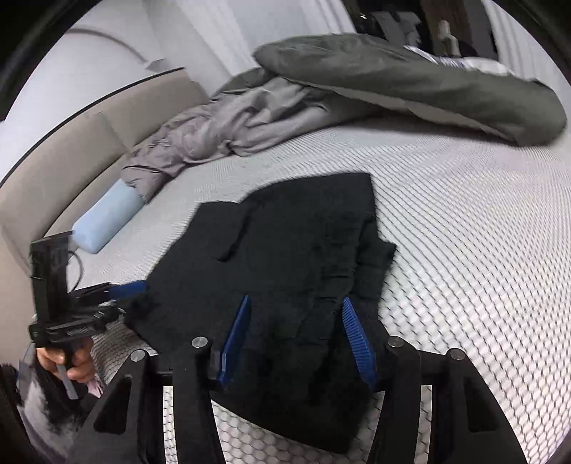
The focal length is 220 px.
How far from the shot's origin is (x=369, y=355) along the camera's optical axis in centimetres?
6.9

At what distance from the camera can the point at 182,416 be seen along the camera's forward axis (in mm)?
41

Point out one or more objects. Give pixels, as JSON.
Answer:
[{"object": "pants", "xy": [303, 250]}, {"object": "light blue bolster", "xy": [106, 221]}, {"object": "beige headboard", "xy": [53, 160]}]

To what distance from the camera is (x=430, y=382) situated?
2.22 inches

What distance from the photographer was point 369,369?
65 mm

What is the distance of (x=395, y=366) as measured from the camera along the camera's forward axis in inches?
2.39

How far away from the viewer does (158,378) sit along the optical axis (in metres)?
0.06

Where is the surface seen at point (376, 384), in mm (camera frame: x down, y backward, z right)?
(47, -58, 29)

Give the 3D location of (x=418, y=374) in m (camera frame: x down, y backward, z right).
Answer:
(0.044, -0.054, 0.042)

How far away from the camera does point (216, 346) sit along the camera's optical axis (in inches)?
2.90

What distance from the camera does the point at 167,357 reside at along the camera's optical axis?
67 millimetres
